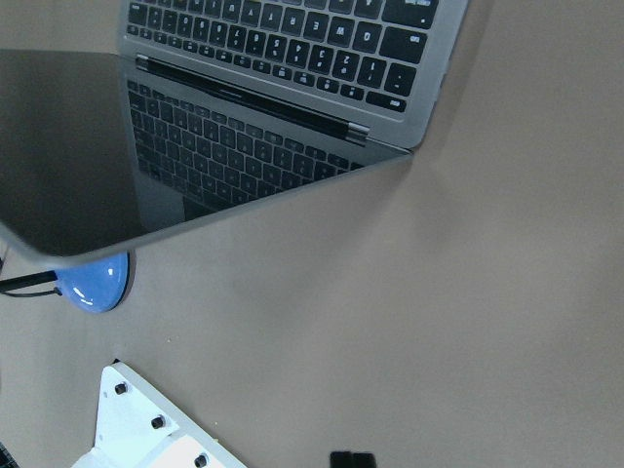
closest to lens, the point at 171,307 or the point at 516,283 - the point at 516,283
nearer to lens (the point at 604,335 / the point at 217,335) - the point at 604,335
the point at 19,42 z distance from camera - 52.0 cm
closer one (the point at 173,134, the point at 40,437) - the point at 173,134
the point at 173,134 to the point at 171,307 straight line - 24.6 cm
